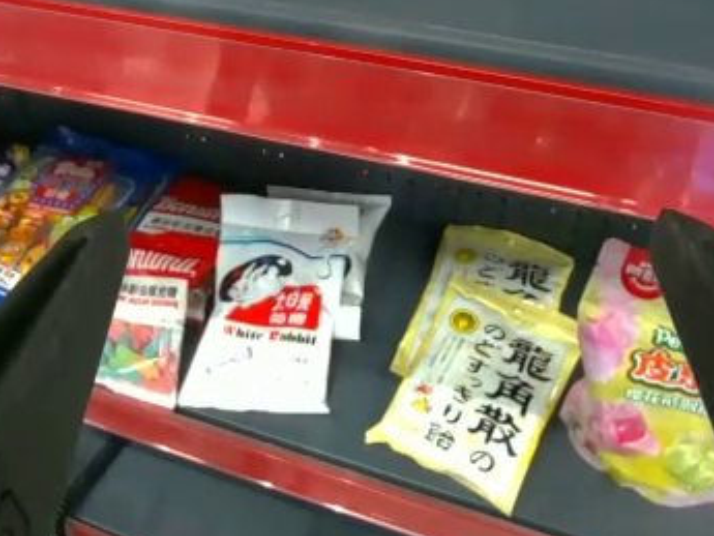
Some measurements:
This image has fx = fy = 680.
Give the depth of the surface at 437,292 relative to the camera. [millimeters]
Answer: 662 mm.
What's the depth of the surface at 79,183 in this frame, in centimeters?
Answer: 76 cm.
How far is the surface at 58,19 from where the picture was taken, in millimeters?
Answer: 263 mm.
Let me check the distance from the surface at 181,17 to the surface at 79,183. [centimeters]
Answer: 56 cm.
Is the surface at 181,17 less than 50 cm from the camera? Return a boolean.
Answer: True
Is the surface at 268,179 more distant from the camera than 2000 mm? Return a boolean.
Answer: False
